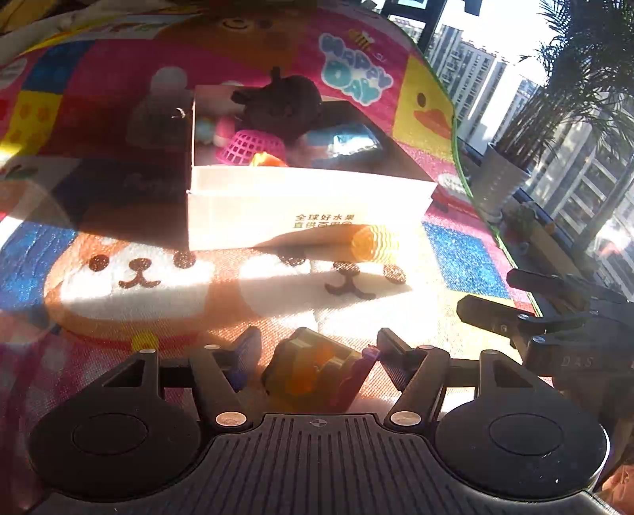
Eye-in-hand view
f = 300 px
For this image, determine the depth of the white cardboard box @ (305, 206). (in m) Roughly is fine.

I'd estimate 0.20 m.

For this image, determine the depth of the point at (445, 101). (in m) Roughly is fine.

I'd estimate 0.48 m.

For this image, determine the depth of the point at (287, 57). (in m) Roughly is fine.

I'd estimate 0.33 m.

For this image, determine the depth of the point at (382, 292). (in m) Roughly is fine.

I'd estimate 0.22 m.

